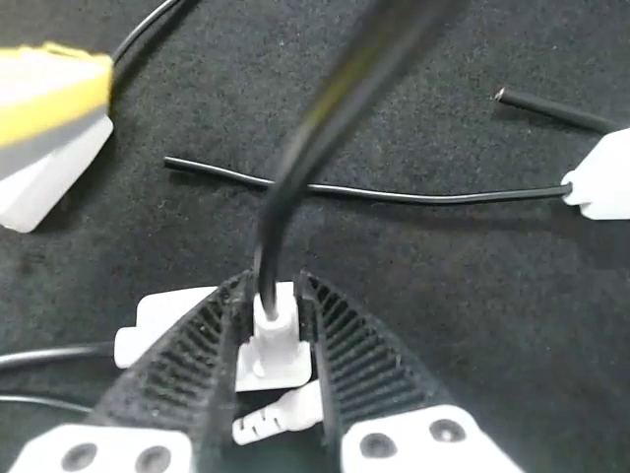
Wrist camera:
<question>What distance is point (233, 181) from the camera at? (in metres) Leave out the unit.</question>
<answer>0.156</answer>
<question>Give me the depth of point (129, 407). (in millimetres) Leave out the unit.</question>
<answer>81</answer>
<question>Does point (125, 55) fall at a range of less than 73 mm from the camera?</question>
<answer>No.</answer>
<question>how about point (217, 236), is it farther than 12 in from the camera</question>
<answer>No.</answer>
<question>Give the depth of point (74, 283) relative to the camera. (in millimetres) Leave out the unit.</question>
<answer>149</answer>
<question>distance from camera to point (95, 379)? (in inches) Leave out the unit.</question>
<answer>5.6</answer>
